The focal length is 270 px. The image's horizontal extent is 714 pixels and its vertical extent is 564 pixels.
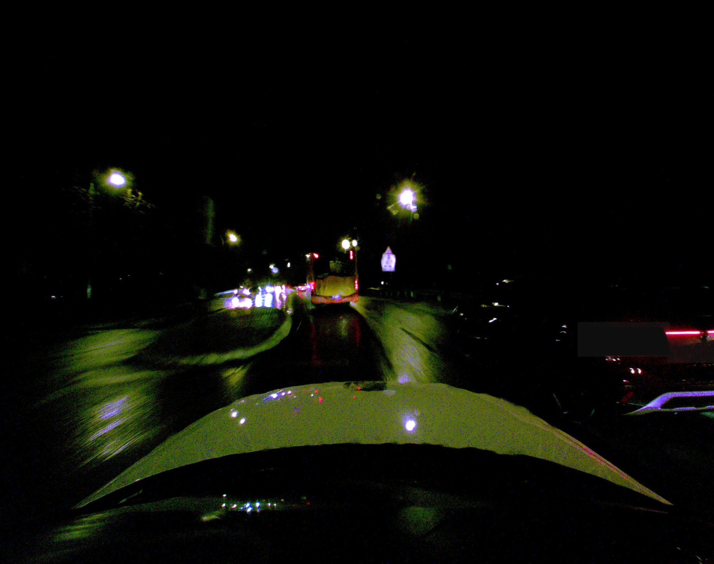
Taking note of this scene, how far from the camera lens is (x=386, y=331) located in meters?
7.88

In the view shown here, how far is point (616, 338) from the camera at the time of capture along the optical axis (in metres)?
2.32

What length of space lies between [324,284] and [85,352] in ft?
28.4

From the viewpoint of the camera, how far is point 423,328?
816cm

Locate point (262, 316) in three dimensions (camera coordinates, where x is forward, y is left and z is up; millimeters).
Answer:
(10723, 4012, -1431)

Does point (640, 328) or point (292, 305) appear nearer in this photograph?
point (640, 328)

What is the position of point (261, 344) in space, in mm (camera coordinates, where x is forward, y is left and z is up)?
(6073, 2278, -1440)

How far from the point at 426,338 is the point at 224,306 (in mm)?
4912

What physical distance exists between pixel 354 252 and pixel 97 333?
1023 cm

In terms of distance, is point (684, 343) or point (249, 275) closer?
point (684, 343)

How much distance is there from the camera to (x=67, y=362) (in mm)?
5192

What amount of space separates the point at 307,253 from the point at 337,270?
1686mm

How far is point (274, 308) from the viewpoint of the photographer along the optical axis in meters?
14.1

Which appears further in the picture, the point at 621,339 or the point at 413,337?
the point at 413,337

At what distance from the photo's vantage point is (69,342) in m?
7.18

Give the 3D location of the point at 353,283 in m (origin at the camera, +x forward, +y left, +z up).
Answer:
(13.70, 0.42, -0.15)

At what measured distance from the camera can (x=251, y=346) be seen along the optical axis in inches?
229

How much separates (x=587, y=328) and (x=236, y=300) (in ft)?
20.8

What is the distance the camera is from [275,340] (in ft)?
22.5

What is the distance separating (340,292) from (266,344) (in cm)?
748

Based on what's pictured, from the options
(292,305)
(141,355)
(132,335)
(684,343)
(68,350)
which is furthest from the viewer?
(292,305)

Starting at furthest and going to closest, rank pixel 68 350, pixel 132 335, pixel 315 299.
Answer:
pixel 315 299
pixel 132 335
pixel 68 350

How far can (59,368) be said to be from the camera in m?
4.89
